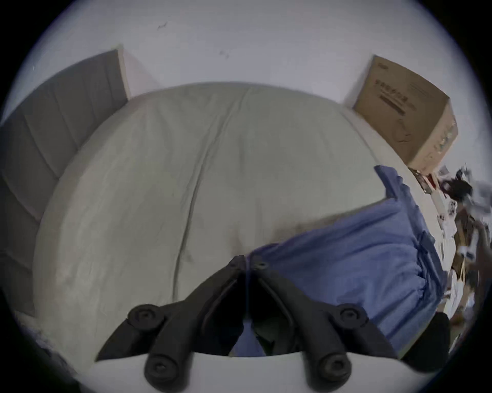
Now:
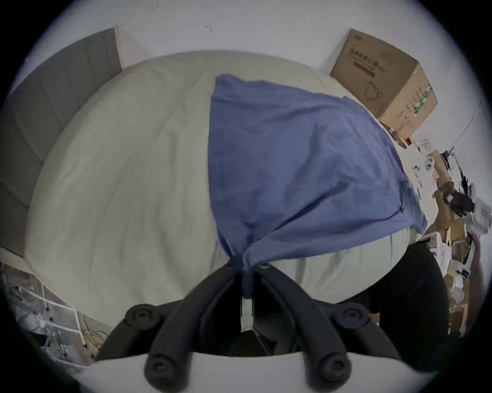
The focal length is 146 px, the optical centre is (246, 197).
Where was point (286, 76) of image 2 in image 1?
[322, 128]
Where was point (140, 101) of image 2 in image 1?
[135, 183]
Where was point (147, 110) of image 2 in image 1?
[145, 212]
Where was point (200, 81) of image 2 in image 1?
[219, 148]
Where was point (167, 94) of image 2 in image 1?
[172, 177]
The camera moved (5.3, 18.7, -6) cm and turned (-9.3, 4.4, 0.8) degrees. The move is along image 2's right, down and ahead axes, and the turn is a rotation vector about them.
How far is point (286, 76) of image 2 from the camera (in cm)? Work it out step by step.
Match in image 1: (322, 128)
Lens distortion: too large to triangulate
Depth by eye ≈ 42.2 cm
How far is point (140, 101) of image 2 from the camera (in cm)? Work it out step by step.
Match in image 1: (135, 183)
Lens distortion: too large to triangulate
Depth by eye ≈ 24.9 cm
